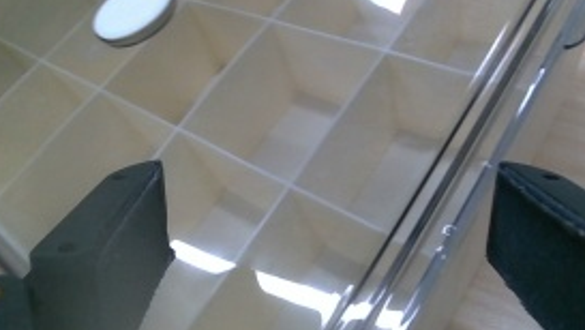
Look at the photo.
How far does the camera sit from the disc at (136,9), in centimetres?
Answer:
18.1 cm
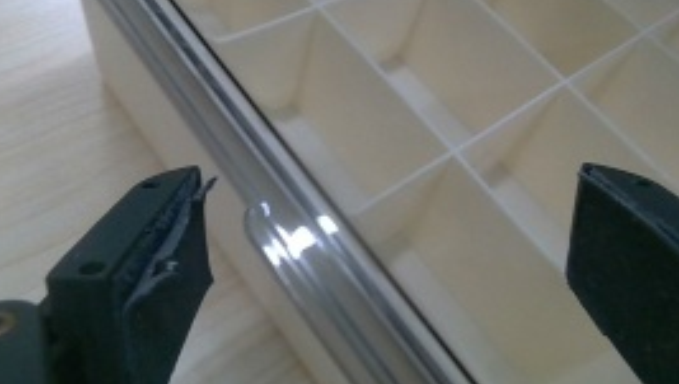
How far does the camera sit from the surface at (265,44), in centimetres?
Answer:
16.8 cm
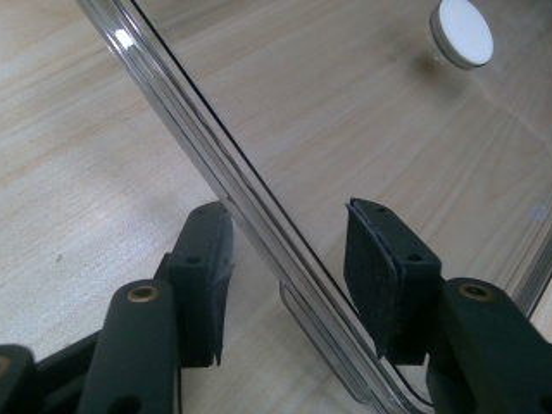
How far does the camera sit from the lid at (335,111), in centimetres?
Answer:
17.0 cm
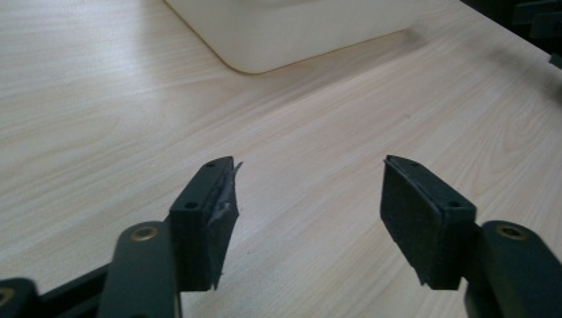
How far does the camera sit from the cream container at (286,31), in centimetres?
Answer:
20.8 cm
